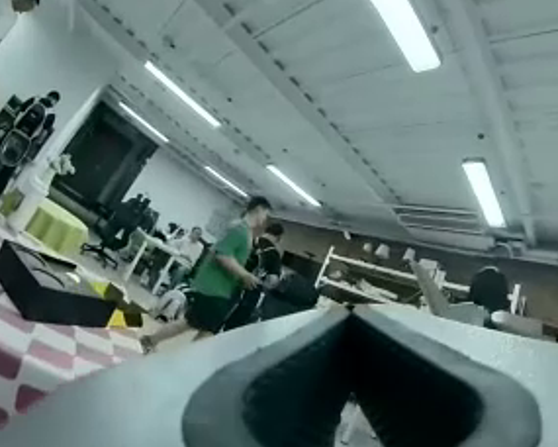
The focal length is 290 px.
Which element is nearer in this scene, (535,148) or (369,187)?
(535,148)

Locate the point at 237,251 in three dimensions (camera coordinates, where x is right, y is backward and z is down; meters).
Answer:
(-0.318, -2.357, 0.222)

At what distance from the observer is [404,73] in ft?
6.74

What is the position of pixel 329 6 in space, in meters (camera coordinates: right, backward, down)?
(0.327, -1.829, -1.624)

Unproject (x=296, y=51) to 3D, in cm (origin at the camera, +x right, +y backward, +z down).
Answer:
(11.7, -249.2, -160.6)

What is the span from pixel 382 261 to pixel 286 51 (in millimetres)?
3437

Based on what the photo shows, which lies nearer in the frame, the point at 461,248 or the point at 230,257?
the point at 230,257

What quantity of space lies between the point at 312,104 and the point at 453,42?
178.4cm

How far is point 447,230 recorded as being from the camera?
3.89 meters

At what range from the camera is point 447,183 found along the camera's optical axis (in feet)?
10.63

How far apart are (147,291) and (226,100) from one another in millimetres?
3180

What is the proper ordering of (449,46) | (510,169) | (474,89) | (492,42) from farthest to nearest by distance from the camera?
(510,169)
(474,89)
(449,46)
(492,42)

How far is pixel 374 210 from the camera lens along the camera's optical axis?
4.82 m

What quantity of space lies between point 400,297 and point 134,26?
5.42m

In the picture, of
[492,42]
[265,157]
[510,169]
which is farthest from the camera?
[265,157]

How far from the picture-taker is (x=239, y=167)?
548.1 centimetres

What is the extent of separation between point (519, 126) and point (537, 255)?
2.24m

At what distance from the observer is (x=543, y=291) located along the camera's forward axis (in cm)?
296.2

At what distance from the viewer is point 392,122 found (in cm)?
273.1

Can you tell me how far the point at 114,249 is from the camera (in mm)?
4702

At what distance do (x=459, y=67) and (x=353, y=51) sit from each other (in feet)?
2.94

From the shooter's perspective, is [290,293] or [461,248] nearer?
[290,293]

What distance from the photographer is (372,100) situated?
2.59 metres
